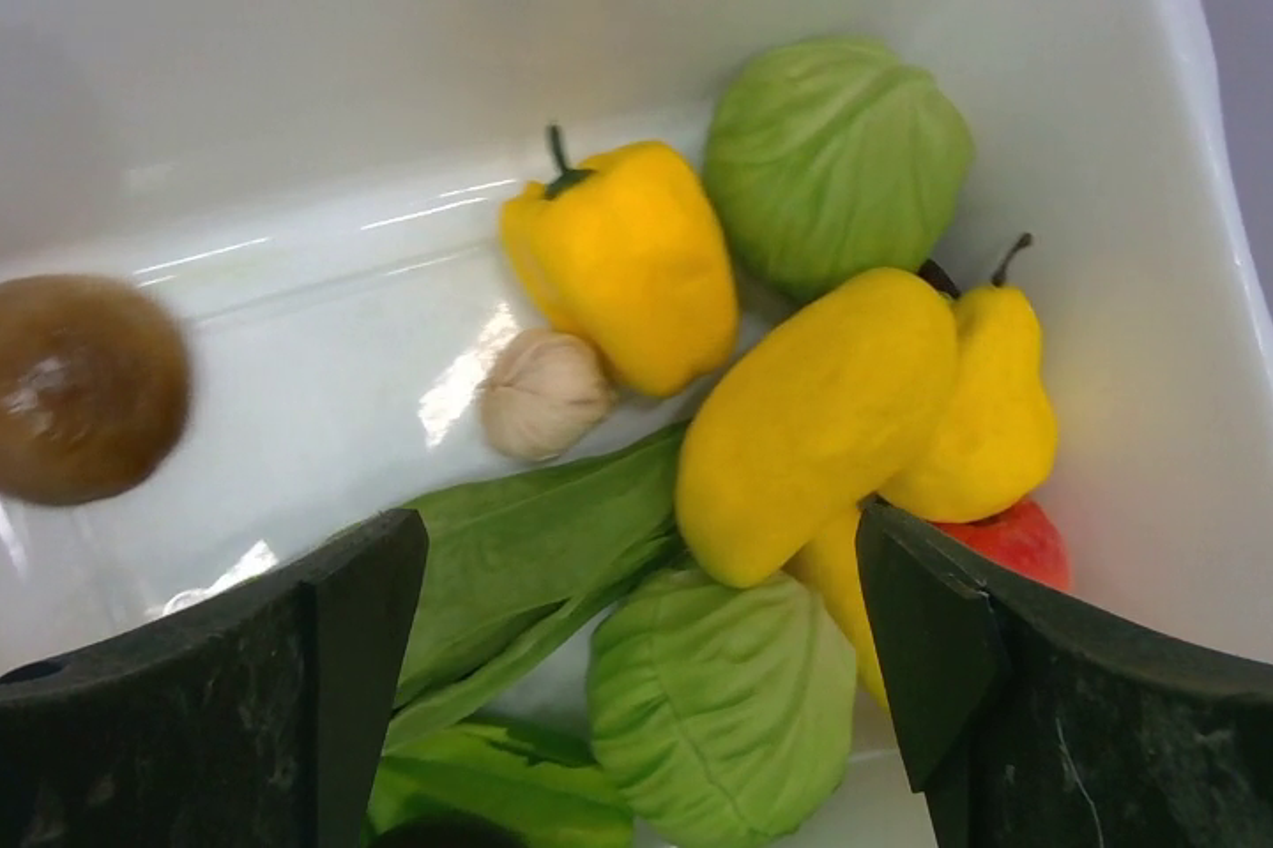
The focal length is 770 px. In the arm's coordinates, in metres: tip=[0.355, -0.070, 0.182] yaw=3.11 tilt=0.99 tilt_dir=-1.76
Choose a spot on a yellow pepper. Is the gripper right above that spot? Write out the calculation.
Yellow pepper: pixel (612, 237)
Spot straight below the gripper: (574, 514)
Offset right in the image ≈ 0.009 m
Offset up in the image ≈ 0.089 m
Image right, in the arm's axes = (cos(yaw), sin(yaw)) = (cos(3.11), sin(3.11)) = (-1.000, 0.032)
Image up, in the arm's axes = (-sin(yaw), cos(yaw)) = (-0.032, -1.000)
Move = offset right · image right + offset up · image up = 0.009 · (-1.000, 0.032) + 0.089 · (-0.032, -1.000) = (-0.012, -0.089) m
New position = tip + move = (0.355, -0.070) + (-0.012, -0.089) = (0.343, -0.159) m
Distance to move = √((-0.012)² + (-0.089)²) = 0.090 m
Lined up (within 0.02 m)? 0.090 ≥ 0.02, so no
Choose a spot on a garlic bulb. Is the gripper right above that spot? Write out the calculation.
Garlic bulb: pixel (543, 389)
Spot straight below the gripper: (574, 514)
Offset right in the image ≈ -0.009 m
Offset up in the image ≈ 0.044 m
Image right, in the arm's axes = (cos(yaw), sin(yaw)) = (cos(3.11), sin(3.11)) = (-1.000, 0.032)
Image up, in the arm's axes = (-sin(yaw), cos(yaw)) = (-0.032, -1.000)
Move = offset right · image right + offset up · image up = -0.009 · (-1.000, 0.032) + 0.044 · (-0.032, -1.000) = (0.008, -0.044) m
New position = tip + move = (0.355, -0.070) + (0.008, -0.044) = (0.363, -0.114) m
Distance to move = √(0.008² + (-0.044)²) = 0.045 m
Lined up (within 0.02 m)? 0.045 ≥ 0.02, so no
